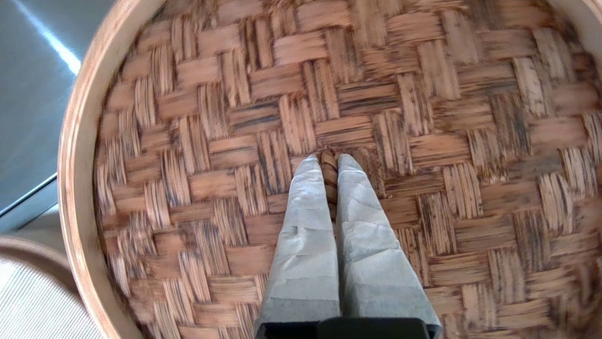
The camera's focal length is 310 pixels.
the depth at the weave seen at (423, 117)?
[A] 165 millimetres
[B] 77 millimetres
[A] 165 millimetres
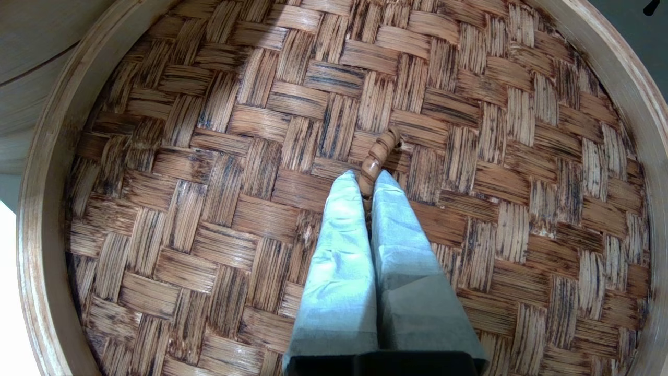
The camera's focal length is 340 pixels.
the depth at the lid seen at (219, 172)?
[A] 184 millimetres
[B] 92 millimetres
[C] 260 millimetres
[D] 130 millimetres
[D] 130 millimetres
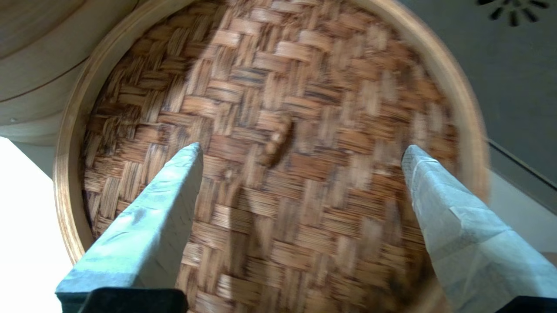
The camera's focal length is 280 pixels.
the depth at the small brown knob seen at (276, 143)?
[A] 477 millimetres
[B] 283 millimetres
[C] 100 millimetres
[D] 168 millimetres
[D] 168 millimetres
